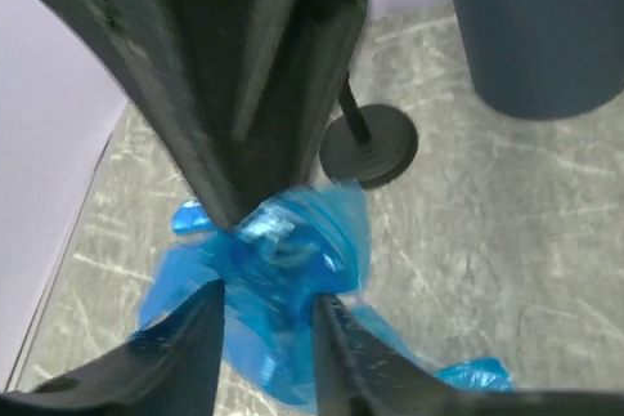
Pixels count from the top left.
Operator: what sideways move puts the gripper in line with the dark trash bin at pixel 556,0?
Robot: Right 20.2 centimetres
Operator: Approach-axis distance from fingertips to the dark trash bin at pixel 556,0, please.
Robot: 29.2 centimetres
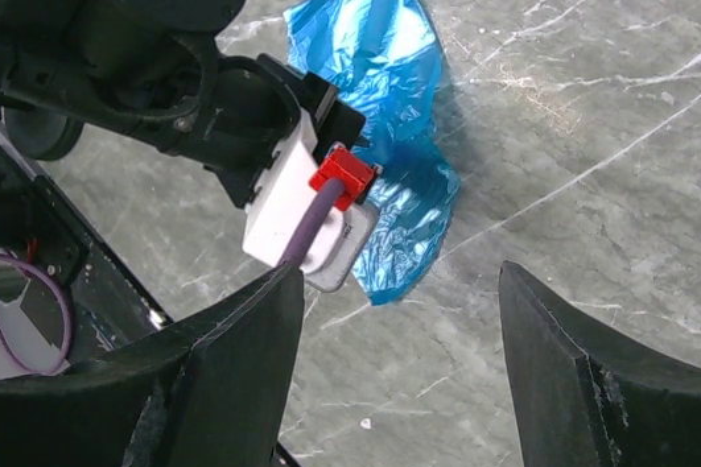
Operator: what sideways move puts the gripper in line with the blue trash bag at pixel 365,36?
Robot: Left 3.6 centimetres
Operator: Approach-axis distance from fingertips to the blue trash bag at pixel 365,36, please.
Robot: 26.6 centimetres
